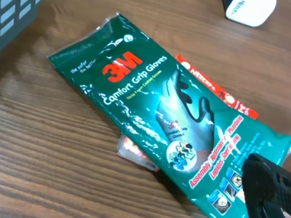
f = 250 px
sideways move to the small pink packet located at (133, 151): Right by 2.0 cm
